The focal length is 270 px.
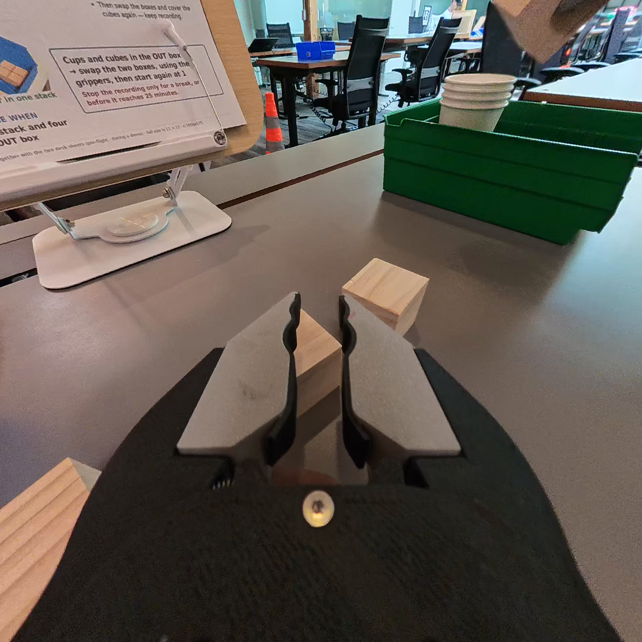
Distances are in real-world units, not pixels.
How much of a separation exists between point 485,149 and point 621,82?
200.5cm

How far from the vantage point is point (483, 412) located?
2.86 inches

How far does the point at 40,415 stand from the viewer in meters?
0.20

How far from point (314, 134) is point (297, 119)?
913 millimetres

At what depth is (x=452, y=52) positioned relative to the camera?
3.32m

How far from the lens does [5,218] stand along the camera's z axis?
6.159ft

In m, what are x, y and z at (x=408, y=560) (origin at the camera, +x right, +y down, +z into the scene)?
(0.014, 0.039, 0.044)

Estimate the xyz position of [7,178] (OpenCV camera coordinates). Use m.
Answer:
(-0.225, -0.102, 0.193)

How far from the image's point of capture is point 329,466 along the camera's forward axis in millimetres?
169

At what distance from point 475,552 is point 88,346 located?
30.1 cm

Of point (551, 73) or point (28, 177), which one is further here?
point (551, 73)

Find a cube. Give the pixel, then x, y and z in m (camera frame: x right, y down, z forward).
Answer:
(316, 350), at (-0.003, 0.019, 0.168)

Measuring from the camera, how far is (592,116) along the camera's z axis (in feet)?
1.25

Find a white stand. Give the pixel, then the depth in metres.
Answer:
[132, 229], 0.351 metres

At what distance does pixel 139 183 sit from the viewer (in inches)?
46.41

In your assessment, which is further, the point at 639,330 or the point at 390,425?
the point at 639,330

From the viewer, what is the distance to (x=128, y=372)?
0.22 meters

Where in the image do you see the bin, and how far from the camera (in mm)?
[504,180], 326 mm

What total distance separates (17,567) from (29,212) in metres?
2.26

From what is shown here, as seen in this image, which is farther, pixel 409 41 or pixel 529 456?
pixel 409 41
